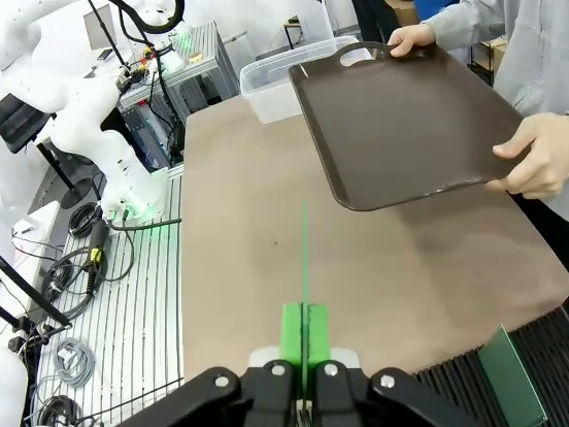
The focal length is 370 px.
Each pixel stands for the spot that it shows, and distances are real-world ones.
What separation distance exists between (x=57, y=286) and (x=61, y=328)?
0.610ft

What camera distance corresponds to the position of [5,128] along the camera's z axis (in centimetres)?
224.8

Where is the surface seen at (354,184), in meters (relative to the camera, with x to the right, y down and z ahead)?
(0.081, -0.035, 0.425)

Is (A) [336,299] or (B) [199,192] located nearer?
(A) [336,299]

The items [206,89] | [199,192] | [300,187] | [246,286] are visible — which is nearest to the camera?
[246,286]

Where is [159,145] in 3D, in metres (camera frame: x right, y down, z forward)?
(-0.767, -0.415, 2.152)

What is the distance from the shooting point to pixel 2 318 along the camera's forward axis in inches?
31.76

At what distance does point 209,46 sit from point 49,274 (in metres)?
1.56

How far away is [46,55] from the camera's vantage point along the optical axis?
261.0 cm

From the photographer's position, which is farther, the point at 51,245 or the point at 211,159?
the point at 51,245

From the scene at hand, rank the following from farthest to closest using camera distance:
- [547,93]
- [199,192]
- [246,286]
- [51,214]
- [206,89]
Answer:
[206,89], [51,214], [199,192], [246,286], [547,93]

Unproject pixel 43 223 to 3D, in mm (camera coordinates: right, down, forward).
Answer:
(-869, 28, 1136)

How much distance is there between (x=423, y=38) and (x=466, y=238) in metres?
0.37

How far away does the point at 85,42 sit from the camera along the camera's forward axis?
2.67 meters

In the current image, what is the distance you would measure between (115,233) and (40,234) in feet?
1.19

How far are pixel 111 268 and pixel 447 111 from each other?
89.3 cm

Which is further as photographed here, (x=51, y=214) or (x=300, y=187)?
(x=51, y=214)

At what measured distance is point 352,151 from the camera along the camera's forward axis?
1.537ft

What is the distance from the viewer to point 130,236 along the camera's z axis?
1.00 meters

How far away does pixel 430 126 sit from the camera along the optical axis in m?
0.47

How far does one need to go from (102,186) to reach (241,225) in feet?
8.15

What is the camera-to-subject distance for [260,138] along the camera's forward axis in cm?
87.7

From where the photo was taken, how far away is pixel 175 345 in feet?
2.32
